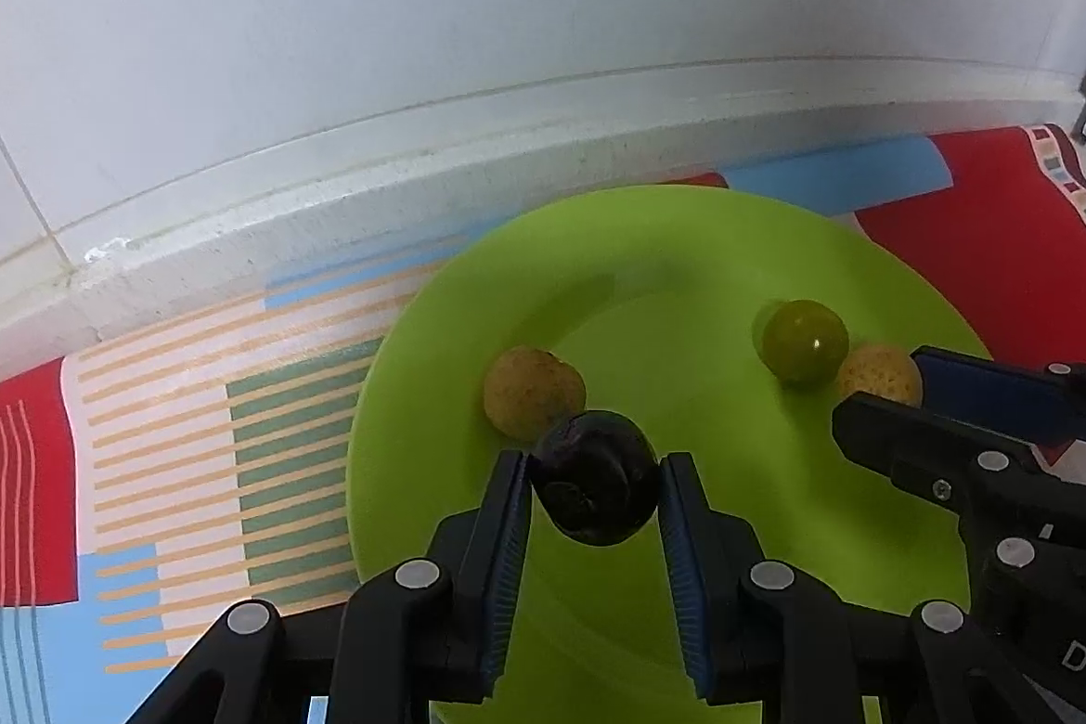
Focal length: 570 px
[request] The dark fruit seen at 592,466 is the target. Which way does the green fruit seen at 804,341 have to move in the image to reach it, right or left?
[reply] left
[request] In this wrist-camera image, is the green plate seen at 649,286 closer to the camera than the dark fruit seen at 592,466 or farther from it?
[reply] farther
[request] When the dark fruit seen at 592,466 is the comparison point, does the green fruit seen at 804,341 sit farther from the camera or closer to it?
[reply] farther
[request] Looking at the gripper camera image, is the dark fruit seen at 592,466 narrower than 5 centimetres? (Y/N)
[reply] Y
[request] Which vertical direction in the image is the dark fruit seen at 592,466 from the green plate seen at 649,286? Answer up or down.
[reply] down
